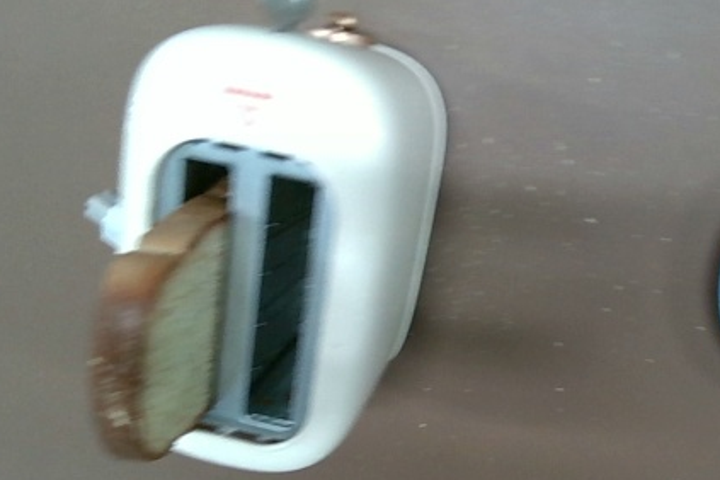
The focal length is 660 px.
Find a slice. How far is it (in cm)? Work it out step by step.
Location: (160, 302)
Edge pixels: (145, 458), (166, 218)
Apparent span = √((166 - 145)² + (458 - 218)²) = 241 px
Physical span ≈ 10.3 cm
Depth = focal length × physical span / apparent span = 660 × 10.3 / 241 = 28.2 cm
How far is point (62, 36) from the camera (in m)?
0.451
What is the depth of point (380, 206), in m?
0.304
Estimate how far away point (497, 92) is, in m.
0.434
